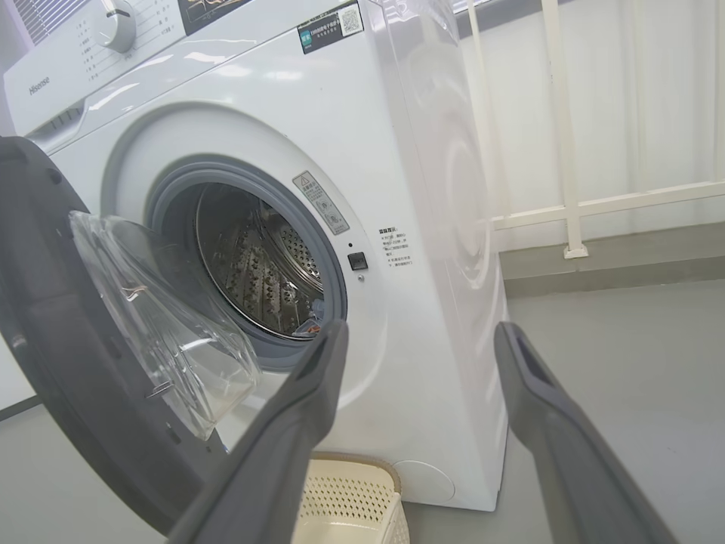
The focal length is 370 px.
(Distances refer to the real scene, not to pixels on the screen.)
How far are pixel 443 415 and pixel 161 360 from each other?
0.372 metres

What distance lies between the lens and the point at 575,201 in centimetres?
129.1

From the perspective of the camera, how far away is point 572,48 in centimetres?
120.3

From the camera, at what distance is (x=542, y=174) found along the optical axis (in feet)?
4.554

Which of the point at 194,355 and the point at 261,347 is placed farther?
the point at 261,347

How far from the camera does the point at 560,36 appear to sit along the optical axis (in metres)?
1.141

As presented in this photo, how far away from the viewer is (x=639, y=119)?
115.7 centimetres

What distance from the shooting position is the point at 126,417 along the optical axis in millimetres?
275

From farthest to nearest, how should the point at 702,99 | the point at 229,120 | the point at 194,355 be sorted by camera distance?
1. the point at 702,99
2. the point at 229,120
3. the point at 194,355

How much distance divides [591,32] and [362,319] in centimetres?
128.6

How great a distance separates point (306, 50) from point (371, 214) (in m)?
0.180

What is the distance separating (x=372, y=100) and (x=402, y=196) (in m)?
0.100

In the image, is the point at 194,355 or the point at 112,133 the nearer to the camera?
the point at 194,355

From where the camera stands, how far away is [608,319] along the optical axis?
999mm

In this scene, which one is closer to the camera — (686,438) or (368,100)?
(368,100)

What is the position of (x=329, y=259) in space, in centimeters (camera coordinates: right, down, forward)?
(-4.4, -1.7, 51.6)

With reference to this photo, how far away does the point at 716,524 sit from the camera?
16.95 inches

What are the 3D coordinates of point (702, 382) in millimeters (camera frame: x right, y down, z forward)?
(707, 228, 670)

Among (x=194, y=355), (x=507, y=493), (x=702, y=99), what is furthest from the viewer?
(x=702, y=99)

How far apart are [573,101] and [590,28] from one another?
0.710ft

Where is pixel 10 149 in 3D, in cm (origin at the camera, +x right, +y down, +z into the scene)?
(-30.0, -10.4, 35.0)

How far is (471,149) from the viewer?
2.323 feet

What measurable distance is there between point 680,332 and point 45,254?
118.4 centimetres
